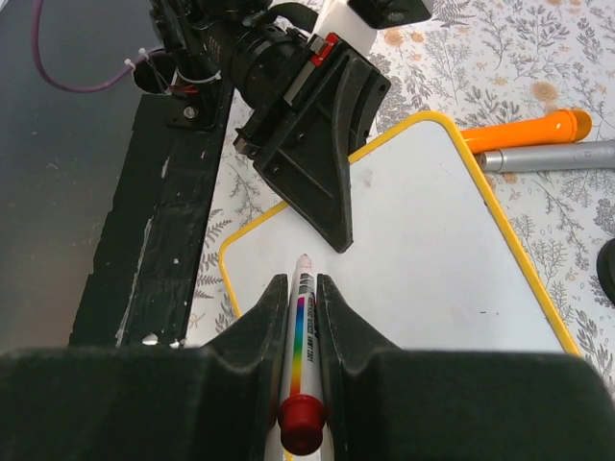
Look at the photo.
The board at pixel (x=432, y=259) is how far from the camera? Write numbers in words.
twenty-two centimetres

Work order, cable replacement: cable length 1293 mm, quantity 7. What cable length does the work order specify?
The work order specifies a cable length of 1293 mm.

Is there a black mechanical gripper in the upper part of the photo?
Yes, a black mechanical gripper is visible in the upper part of the photo.

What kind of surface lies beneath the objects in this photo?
The objects lie on a light surface with a floral or leafy pattern.

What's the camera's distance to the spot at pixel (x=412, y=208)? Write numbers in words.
twenty-three centimetres

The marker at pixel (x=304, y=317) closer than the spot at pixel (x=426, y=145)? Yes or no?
yes

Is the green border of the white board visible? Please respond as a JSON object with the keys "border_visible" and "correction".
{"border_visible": true, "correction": "The border of the white board is yellow, not green."}

